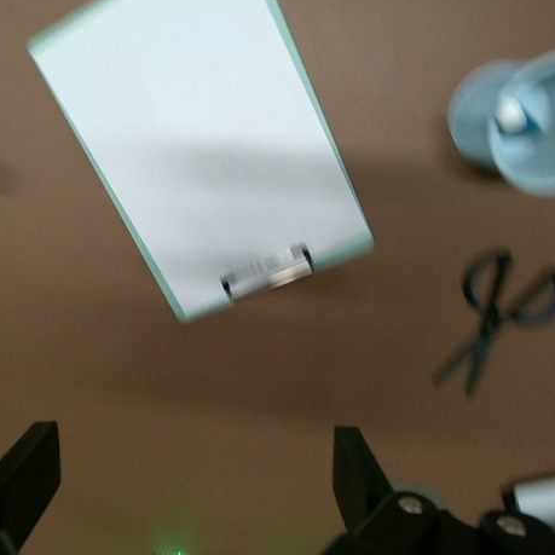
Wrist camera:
Check the distance from my fingertips to the clipboard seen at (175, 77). Answer in meters. Digits only.
Answer:
0.357
side-to-side offset of the scissors from fingertips
Answer in meters. Digits only. Use signs: + is right.
Answer:
0.308
Please tell me the depth of the scissors as seen from the camera. Answer in meters. Digits only.
Answer:
0.468
